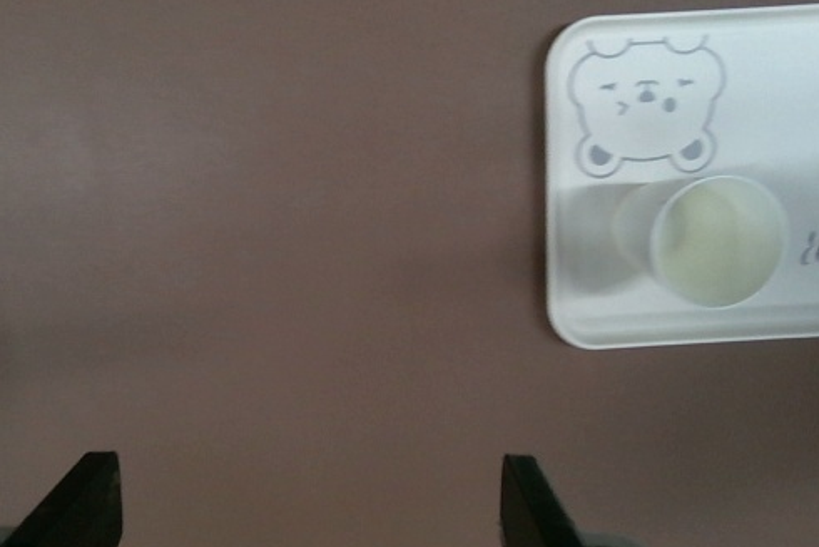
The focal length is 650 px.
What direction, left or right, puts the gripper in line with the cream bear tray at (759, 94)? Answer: Right.
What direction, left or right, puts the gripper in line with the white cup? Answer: Right.
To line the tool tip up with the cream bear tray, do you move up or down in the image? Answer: Up.
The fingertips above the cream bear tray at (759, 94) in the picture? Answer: No.
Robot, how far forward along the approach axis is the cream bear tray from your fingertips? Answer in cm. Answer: ~27.6 centimetres.
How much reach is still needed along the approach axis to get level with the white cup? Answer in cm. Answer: ~28.1 centimetres.
